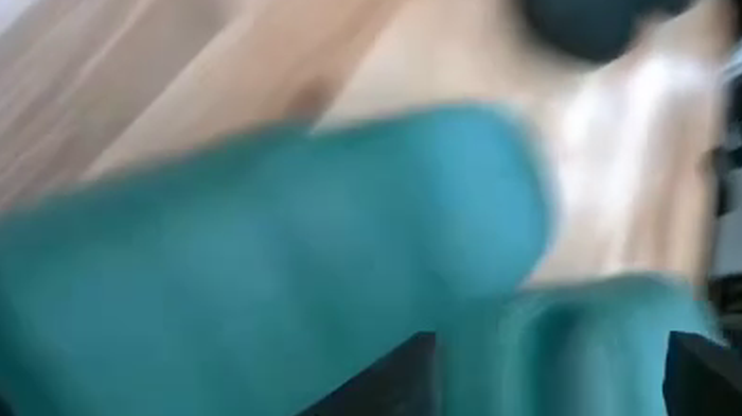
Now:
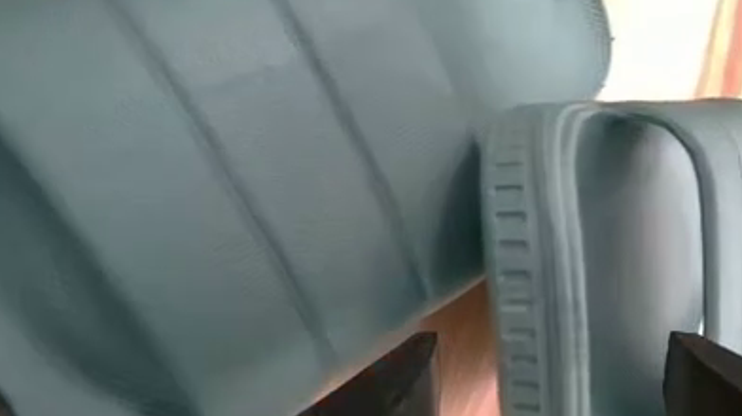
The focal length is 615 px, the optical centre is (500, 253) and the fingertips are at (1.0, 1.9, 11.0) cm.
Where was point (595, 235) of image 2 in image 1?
[541, 412]
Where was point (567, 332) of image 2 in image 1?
out of view
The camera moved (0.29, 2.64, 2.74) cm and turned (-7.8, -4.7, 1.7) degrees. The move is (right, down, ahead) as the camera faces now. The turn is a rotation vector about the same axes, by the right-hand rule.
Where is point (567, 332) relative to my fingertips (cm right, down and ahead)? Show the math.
In image 1: out of view, so can't triangulate
Depth ≈ 12.2 cm
Right of the camera = (x − centre x) × depth ÷ focal length = (567 − 500) × 12.2 ÷ 615 = 1.3 cm
Down from the camera = (y − centre y) × depth ÷ focal length = (332 − 253) × 12.2 ÷ 615 = 1.6 cm
From the fingertips = (right, down, depth) − fingertips = (1.3, 1.6, 12.2) − (1.0, 1.9, 11.0) = (0.3, -0.3, 1.2) cm
Would closing now pinch that exact spot? maybe
